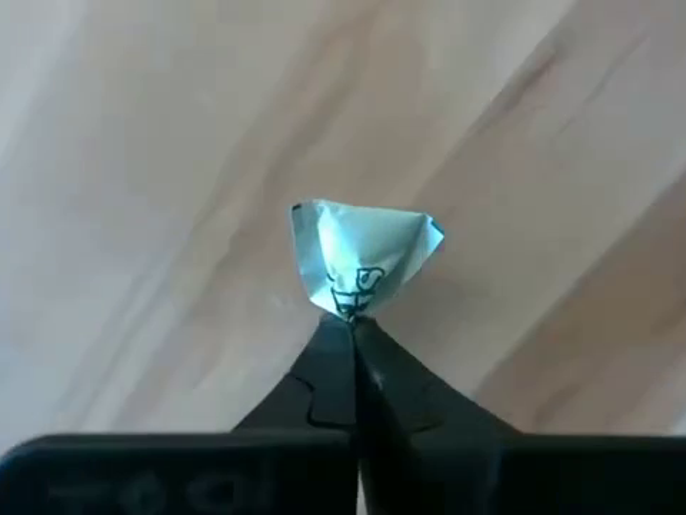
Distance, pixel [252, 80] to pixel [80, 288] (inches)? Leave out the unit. 3
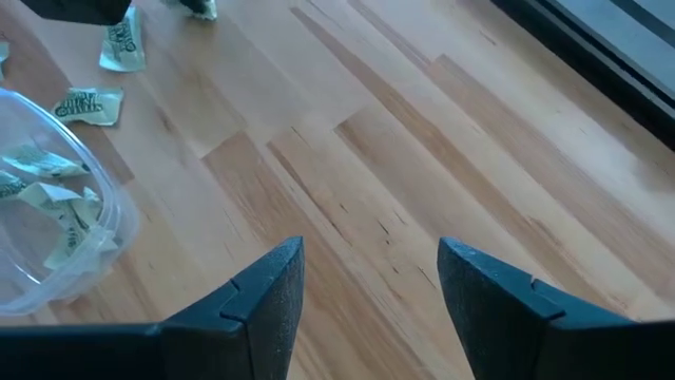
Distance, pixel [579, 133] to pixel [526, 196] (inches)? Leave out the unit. 3
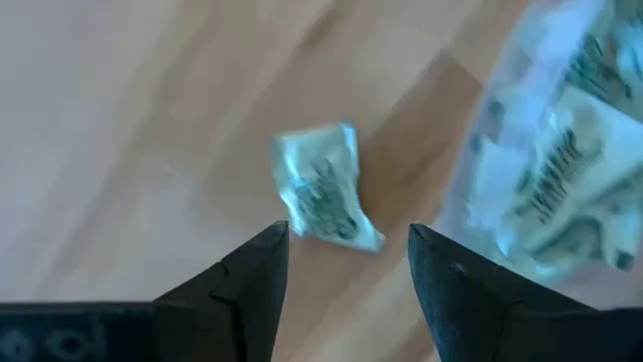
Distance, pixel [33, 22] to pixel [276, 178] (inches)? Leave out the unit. 4
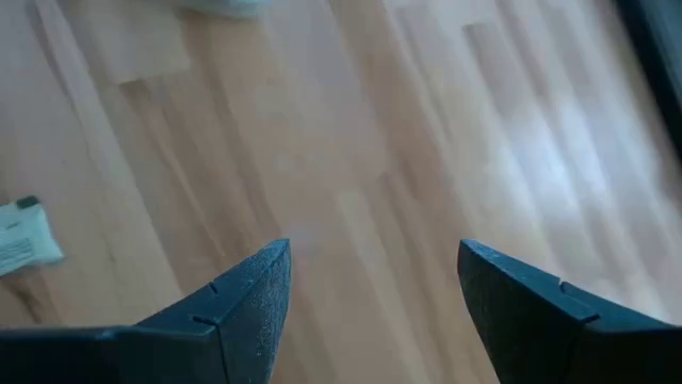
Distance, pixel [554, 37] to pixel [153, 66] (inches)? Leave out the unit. 12
